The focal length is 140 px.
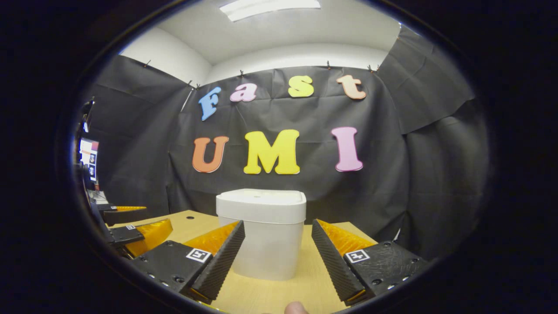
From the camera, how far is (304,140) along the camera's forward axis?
0.81 meters

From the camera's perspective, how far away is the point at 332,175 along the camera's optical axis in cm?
73.6

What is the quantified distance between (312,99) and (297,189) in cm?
68.0

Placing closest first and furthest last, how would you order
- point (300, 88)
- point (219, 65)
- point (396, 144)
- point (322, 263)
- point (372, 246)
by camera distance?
point (372, 246)
point (322, 263)
point (396, 144)
point (300, 88)
point (219, 65)

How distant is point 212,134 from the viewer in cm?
94.3

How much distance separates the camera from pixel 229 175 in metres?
0.86

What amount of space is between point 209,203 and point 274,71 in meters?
1.31

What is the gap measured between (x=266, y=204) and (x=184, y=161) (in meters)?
1.03

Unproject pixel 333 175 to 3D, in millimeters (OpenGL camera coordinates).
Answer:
(295, -79, -735)

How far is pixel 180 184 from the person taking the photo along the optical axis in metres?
0.92

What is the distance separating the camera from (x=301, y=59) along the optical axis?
3.253ft

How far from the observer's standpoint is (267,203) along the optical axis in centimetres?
25.0

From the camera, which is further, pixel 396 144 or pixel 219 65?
pixel 219 65

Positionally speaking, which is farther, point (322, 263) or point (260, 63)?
point (260, 63)

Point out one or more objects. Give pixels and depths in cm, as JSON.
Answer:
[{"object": "bin", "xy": [266, 233], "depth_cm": 24.2}]

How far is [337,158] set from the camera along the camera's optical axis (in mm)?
743

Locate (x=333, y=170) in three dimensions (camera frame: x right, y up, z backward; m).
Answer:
(0.293, -0.049, -0.739)

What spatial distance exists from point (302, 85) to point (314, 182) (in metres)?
0.79
